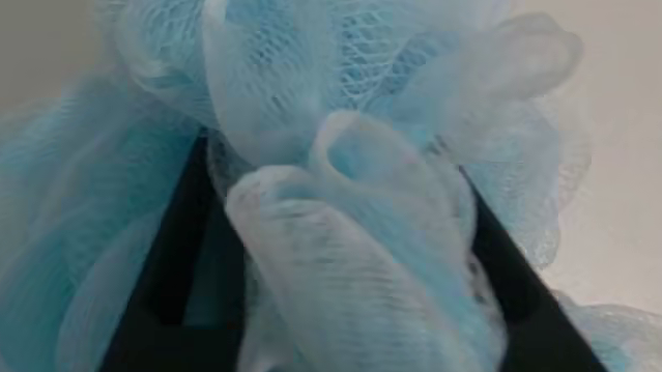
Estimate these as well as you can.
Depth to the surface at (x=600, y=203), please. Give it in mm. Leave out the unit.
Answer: 206
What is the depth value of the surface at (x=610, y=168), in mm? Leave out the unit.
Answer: 208
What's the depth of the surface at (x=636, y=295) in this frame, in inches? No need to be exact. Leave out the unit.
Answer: 8
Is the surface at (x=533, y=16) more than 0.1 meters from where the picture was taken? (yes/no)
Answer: Yes
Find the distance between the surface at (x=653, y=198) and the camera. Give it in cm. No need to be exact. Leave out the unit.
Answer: 21
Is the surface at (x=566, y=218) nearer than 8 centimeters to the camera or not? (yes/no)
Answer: No
